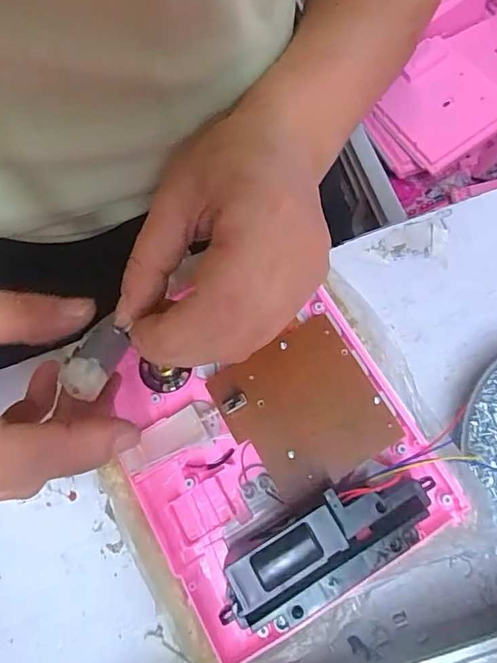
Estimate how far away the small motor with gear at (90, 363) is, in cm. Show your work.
Opposite edges: (113, 317), (65, 392)
Real size ~ 3.4 cm
Size in the image = sqrt((113 - 65)**2 + (392 - 317)**2) = 89 px
Focal length ~ 500 px
Distance = focal length * real size / size in the image = 500 * 3.4 / 89 = 19.1 cm
